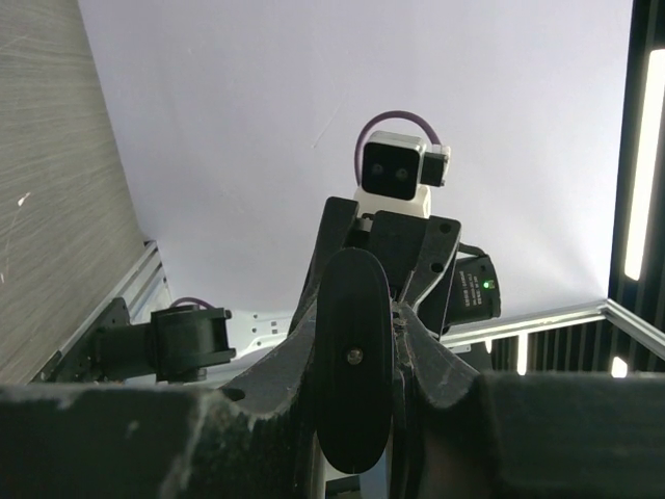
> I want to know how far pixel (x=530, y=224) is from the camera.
About 89.6 centimetres
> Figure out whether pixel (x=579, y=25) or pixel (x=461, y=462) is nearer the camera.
Pixel (x=461, y=462)
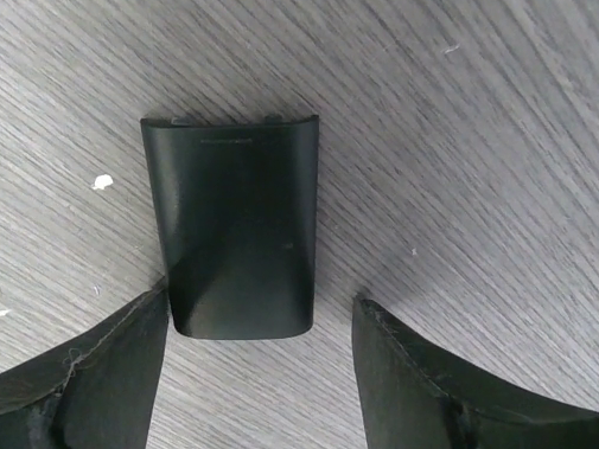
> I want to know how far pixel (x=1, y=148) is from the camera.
About 11.7 centimetres
